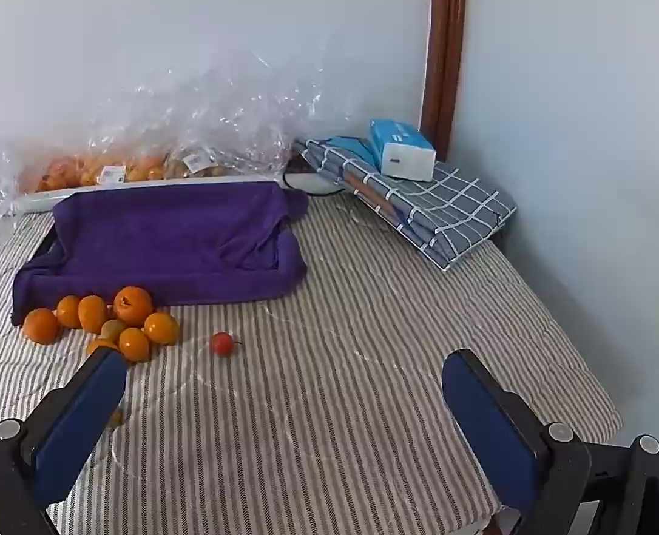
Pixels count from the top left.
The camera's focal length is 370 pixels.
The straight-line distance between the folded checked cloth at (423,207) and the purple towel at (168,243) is 13.5 inches.
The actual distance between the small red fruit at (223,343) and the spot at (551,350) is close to 14.4 inches.
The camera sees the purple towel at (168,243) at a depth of 17.8 inches.
